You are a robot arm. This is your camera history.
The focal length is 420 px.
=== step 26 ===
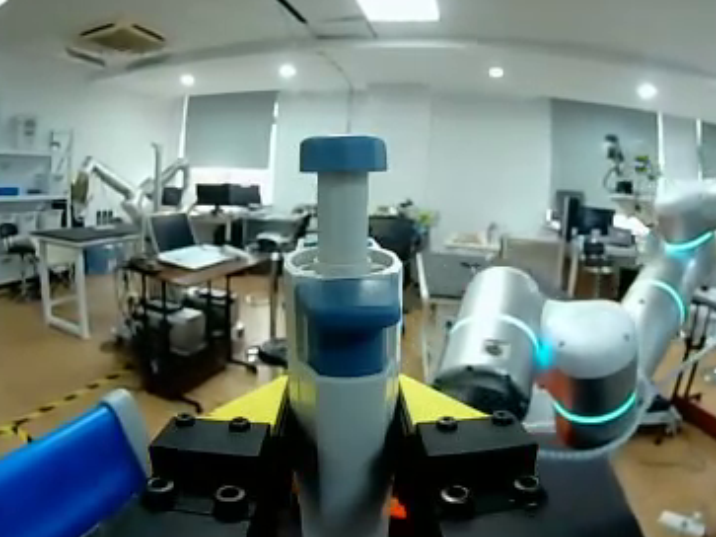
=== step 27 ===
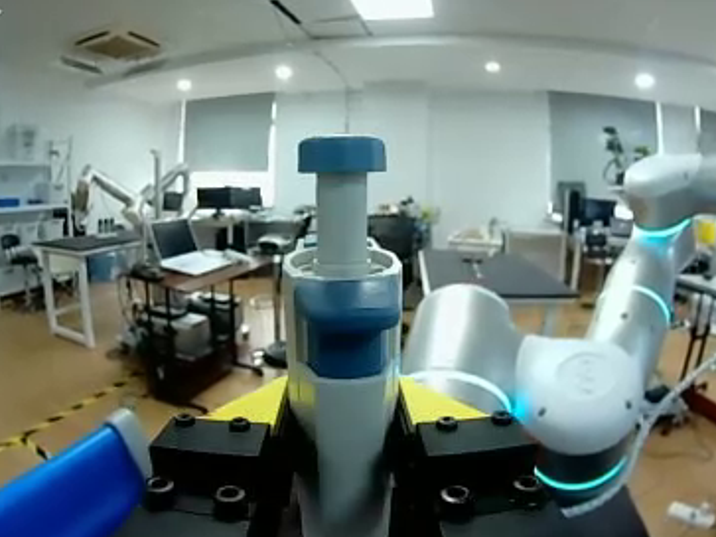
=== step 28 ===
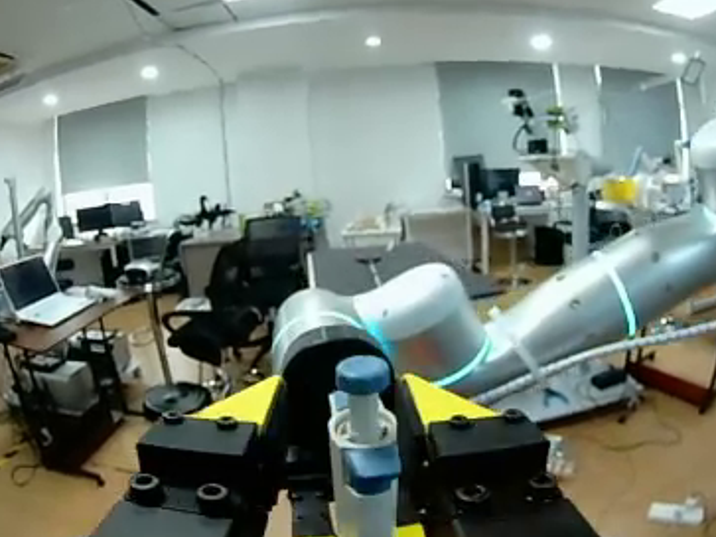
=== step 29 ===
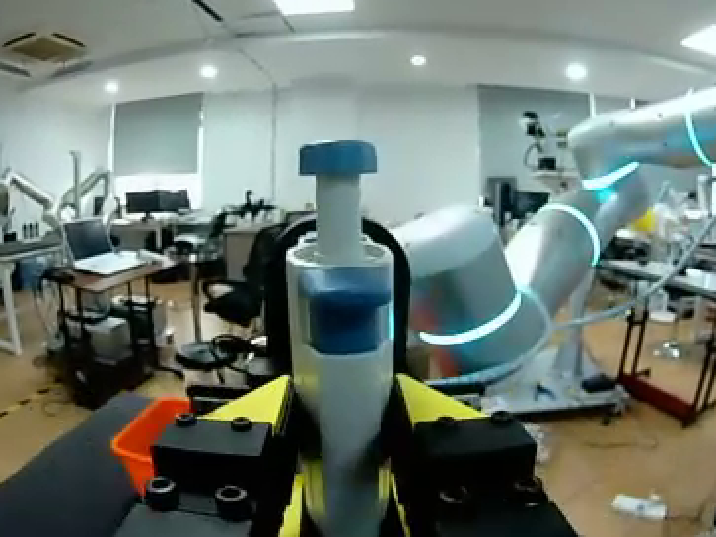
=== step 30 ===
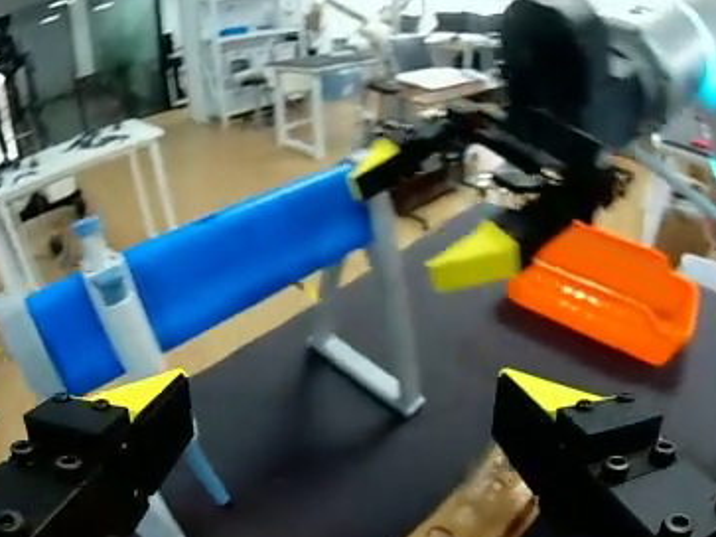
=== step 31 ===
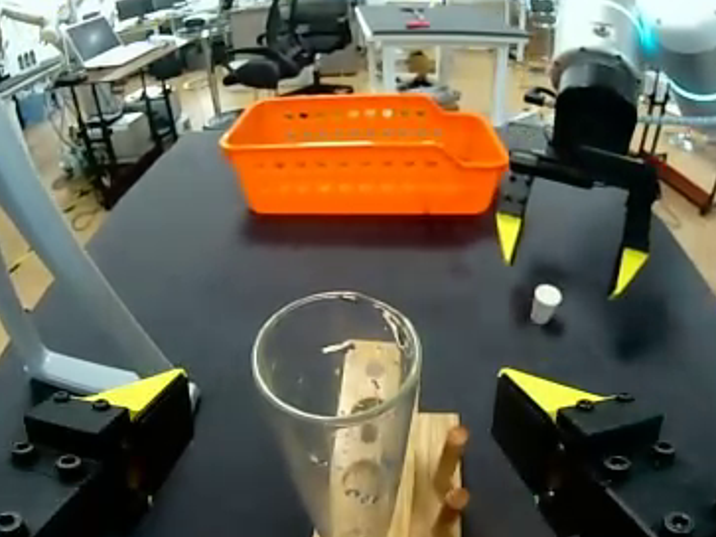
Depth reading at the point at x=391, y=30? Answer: about 1.46 m
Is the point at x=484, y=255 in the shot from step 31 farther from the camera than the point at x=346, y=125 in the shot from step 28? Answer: no
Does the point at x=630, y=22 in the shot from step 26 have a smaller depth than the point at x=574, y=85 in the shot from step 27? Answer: yes
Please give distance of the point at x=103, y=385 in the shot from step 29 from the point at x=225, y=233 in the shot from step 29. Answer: about 2.03 m
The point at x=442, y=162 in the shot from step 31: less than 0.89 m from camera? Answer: yes
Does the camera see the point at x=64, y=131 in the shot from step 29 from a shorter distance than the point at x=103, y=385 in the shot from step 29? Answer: no
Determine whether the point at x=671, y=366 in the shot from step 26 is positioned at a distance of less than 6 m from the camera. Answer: yes
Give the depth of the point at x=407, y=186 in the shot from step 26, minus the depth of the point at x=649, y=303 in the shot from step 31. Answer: 4.94 m
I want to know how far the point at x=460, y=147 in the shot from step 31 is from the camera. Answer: about 0.51 m
